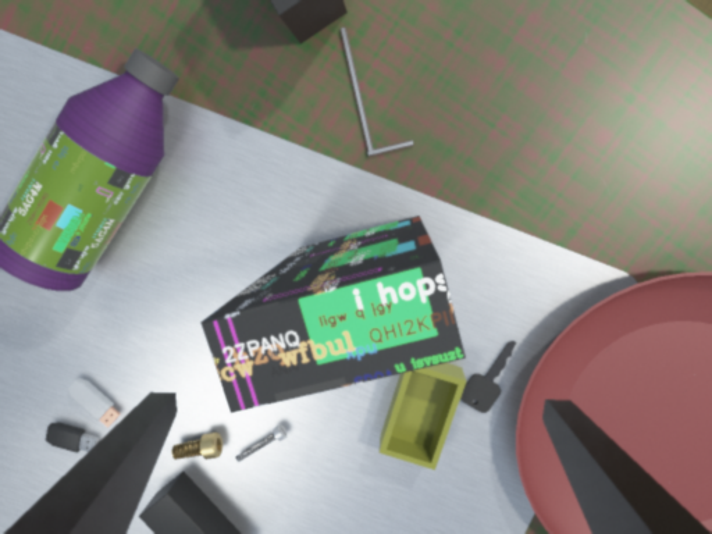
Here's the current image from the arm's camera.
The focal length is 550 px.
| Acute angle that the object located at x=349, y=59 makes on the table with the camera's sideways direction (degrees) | 77 |
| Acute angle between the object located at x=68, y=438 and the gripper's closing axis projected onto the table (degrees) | 13 |
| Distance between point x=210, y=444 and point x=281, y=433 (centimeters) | 5.2 |
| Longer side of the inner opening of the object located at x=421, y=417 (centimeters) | 6.0 |
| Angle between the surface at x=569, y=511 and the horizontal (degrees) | 25 |
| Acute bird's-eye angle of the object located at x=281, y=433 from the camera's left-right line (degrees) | 34 |
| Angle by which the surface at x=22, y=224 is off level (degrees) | 8 |
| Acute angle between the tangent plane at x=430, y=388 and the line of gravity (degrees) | 90 |
